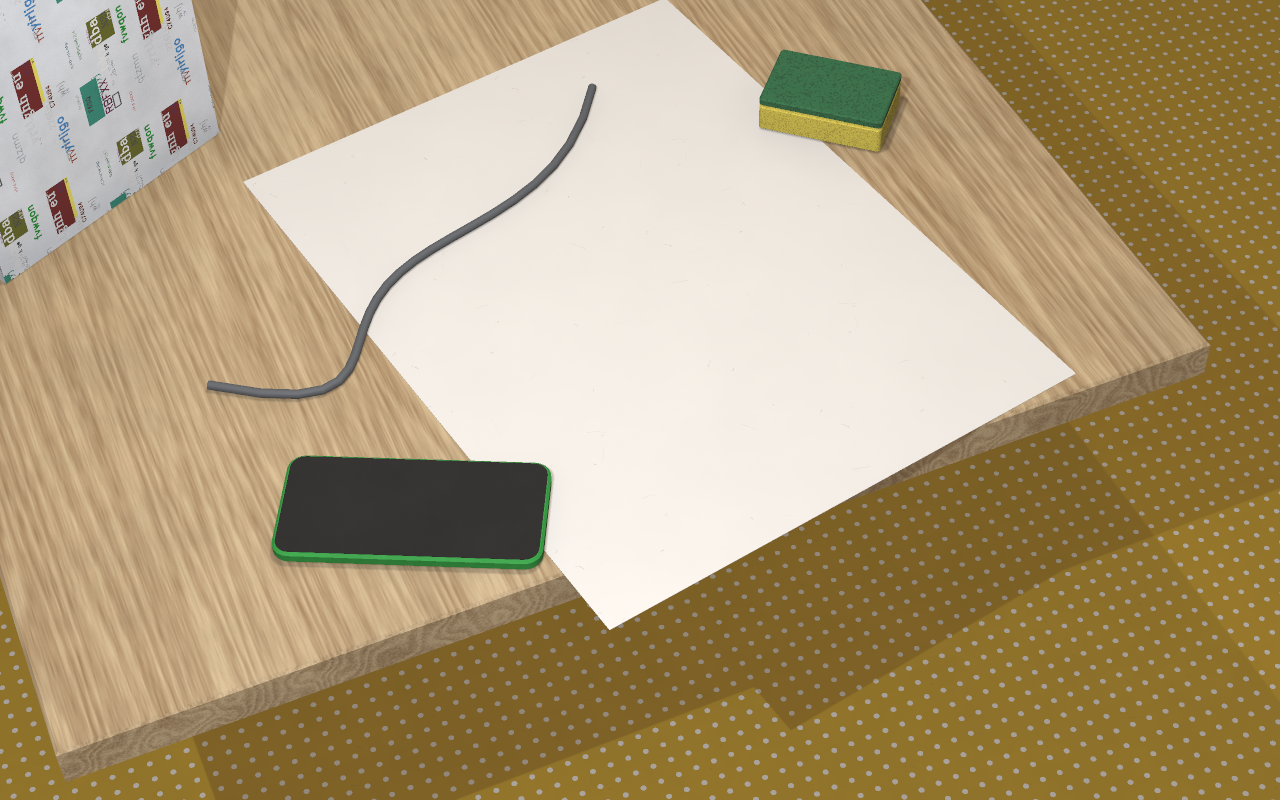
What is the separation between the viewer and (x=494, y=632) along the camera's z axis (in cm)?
210.9

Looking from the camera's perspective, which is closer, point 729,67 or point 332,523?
point 332,523

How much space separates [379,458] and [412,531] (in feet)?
0.200

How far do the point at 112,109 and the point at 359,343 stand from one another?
0.232 metres

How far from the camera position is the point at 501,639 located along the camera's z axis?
210.3 cm

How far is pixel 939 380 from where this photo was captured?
1.406 m

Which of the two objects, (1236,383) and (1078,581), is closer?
(1078,581)

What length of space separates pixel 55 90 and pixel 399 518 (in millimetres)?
361

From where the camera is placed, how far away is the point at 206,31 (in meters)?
1.649

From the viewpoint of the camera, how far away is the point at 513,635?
2106 millimetres

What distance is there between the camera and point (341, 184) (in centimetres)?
153.7

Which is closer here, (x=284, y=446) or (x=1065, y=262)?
(x=284, y=446)

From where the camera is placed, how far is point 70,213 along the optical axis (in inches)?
58.87

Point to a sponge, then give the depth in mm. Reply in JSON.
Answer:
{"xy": [830, 100], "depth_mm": 1542}

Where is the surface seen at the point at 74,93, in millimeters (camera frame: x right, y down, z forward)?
(-359, -194, 1445)

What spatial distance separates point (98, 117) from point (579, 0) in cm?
37.7

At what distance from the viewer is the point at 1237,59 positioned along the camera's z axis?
263.1 cm

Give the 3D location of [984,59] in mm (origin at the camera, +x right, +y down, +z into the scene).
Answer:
(399, -395, 2641)
